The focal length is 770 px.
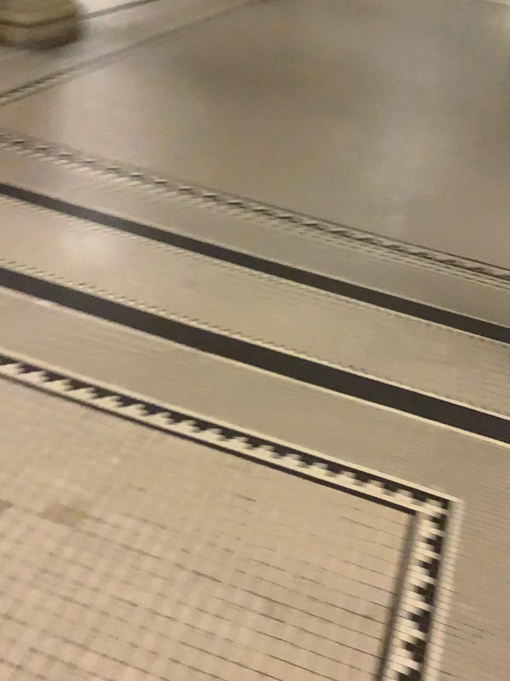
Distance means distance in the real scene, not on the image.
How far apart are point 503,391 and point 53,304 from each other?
1.53m

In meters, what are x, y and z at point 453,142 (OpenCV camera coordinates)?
(1.24, -1.24, 4.73)

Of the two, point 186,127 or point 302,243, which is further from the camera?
point 186,127

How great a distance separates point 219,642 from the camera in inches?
63.8

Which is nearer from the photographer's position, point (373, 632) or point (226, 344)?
point (373, 632)

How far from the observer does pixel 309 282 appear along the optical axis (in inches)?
116

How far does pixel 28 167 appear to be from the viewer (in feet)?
11.6

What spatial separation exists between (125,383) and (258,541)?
69 cm

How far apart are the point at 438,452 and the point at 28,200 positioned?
80.5 inches

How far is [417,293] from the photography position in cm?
300

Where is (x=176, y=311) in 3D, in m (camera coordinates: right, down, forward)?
(-0.27, -0.10, 2.66)

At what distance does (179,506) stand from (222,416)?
372mm

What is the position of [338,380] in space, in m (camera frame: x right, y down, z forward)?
(0.27, 0.13, 2.44)

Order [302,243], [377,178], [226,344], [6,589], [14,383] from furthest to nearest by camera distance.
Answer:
[377,178], [302,243], [226,344], [14,383], [6,589]

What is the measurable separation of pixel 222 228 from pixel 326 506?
5.24 feet

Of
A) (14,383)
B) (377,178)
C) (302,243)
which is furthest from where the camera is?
(377,178)

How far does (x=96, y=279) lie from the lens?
9.12ft

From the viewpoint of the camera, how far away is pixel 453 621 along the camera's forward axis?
173 centimetres

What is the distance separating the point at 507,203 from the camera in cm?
400

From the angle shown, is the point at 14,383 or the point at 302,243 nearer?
the point at 14,383

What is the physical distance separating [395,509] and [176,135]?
9.02 ft

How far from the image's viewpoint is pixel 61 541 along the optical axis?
1.78 meters

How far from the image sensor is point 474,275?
321cm
